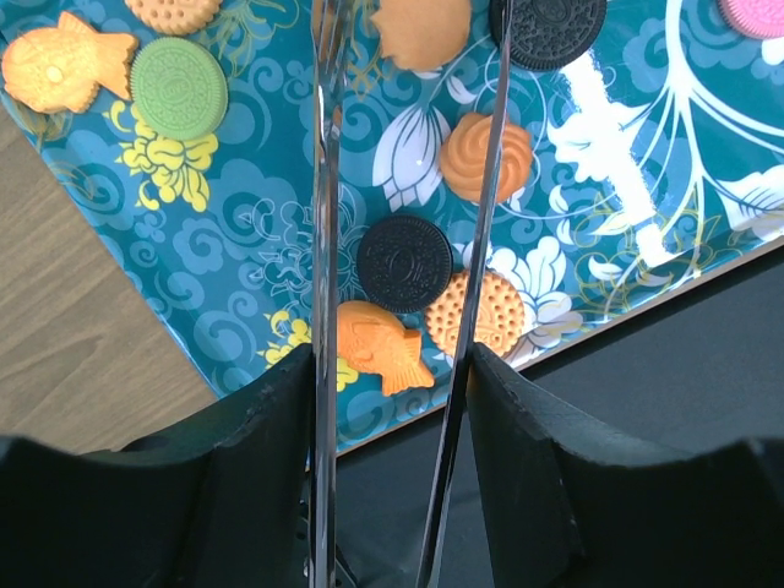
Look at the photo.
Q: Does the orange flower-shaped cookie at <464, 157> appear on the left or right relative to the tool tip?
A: right
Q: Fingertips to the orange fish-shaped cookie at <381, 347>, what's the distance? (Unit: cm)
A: 8.8 centimetres
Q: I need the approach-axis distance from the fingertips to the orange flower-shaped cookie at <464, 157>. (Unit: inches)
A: 4.0 inches
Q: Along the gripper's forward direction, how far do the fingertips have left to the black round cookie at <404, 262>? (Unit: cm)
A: 7.2 centimetres
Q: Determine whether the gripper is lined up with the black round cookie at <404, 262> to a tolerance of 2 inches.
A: yes
